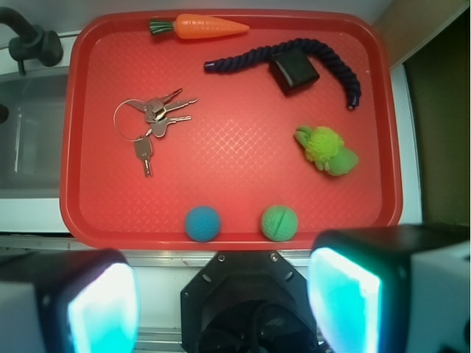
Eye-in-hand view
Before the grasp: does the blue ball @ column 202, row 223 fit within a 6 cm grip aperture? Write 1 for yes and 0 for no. 1
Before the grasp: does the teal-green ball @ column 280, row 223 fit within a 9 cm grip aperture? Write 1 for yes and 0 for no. 1
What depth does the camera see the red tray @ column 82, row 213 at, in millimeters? Close to 292 mm.
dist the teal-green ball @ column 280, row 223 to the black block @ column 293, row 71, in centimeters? Approximately 18.0 cm.
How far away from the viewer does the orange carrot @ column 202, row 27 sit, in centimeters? Its depth is about 29.4 cm.
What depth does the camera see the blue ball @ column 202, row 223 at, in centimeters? 26.2 cm from the camera.
